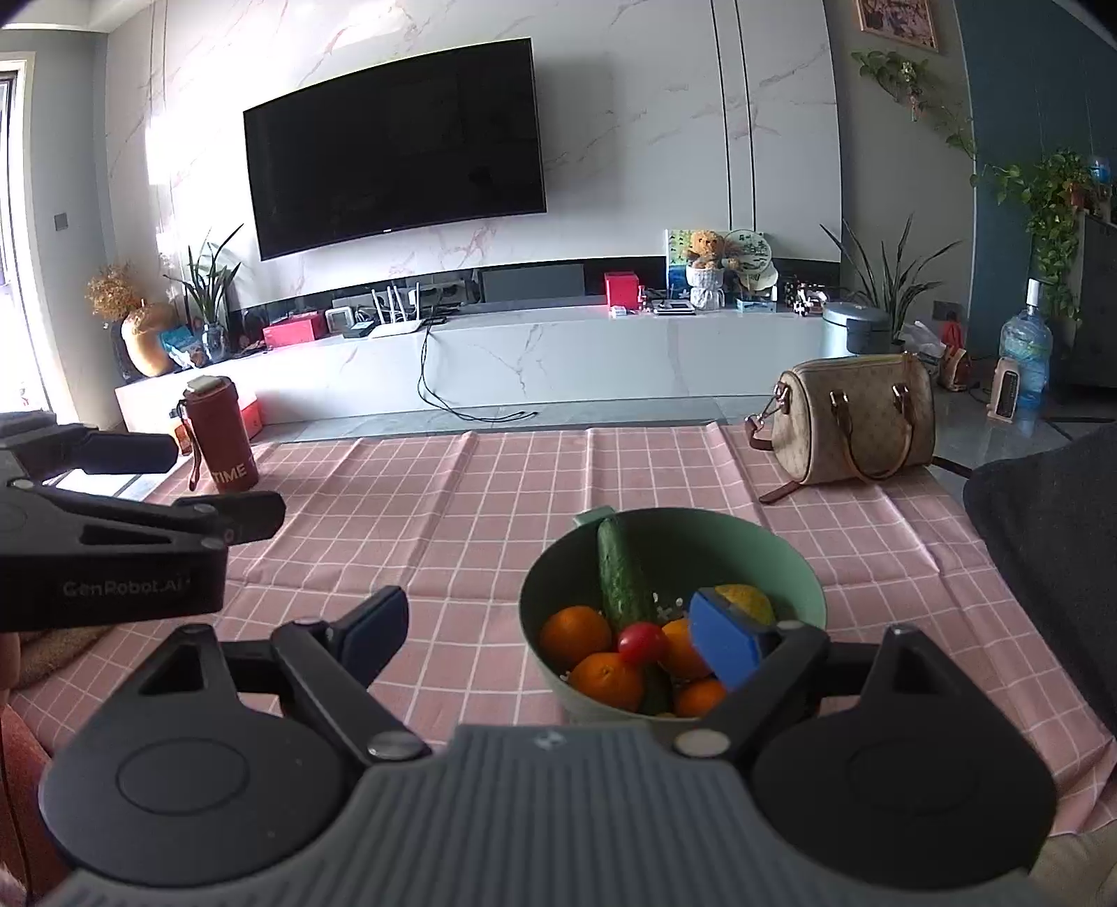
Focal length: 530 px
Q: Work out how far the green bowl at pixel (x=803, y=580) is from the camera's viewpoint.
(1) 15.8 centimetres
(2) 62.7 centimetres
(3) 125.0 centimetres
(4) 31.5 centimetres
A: 4
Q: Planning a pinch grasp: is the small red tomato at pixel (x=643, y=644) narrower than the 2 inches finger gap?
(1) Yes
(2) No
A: 1
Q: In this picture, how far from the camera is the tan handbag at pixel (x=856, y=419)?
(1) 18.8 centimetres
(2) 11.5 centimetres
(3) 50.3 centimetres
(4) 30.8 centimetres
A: 3
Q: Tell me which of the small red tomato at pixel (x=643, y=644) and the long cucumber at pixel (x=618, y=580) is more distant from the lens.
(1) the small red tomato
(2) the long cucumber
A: 2
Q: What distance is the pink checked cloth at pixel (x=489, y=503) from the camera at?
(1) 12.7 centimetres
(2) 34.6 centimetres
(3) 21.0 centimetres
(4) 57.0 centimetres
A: 4
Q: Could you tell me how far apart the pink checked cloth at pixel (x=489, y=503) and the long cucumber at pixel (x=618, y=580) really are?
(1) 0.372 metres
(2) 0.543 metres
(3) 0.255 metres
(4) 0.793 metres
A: 3
